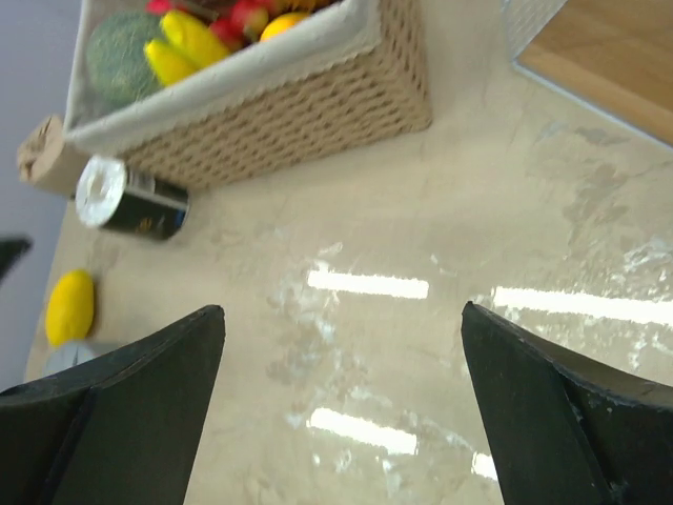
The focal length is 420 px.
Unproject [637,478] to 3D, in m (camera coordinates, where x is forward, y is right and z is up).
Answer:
(0.063, 0.045, -0.034)

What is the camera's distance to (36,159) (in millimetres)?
580

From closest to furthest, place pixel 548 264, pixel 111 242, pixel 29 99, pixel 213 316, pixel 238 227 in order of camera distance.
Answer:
1. pixel 213 316
2. pixel 548 264
3. pixel 238 227
4. pixel 111 242
5. pixel 29 99

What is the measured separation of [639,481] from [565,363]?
0.028m

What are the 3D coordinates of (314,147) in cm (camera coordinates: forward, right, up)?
(46.8, -3.4, 12.6)

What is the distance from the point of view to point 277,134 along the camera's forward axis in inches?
17.19

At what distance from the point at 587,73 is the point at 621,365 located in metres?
0.252

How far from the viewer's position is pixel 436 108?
437mm

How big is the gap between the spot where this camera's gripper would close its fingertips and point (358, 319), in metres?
0.286

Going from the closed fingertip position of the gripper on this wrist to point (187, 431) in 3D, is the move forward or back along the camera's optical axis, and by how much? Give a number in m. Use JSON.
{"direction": "back", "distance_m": 0.036}

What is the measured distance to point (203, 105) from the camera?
0.373 meters

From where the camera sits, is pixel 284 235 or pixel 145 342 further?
pixel 284 235

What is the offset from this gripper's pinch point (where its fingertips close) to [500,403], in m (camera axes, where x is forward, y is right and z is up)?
(-0.038, 0.044, -0.021)

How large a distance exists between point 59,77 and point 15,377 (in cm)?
53.4

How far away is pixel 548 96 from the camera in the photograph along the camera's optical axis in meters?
0.387

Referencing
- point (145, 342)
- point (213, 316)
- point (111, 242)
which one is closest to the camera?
point (145, 342)

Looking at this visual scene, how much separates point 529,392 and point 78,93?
52.8 cm

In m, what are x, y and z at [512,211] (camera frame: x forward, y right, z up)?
(0.381, 0.155, 0.043)

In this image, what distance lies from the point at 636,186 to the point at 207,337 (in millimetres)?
364

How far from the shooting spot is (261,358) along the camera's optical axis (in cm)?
47.8

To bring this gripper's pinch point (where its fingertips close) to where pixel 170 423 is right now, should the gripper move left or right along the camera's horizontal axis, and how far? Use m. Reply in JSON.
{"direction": "left", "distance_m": 0.042}

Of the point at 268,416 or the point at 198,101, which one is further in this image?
the point at 268,416

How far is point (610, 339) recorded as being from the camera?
1.074 ft

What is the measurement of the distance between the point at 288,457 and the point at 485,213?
12.70 inches

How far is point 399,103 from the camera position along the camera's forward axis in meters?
0.396

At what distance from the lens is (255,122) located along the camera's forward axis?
41.4 cm

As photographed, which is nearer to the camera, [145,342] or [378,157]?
[145,342]
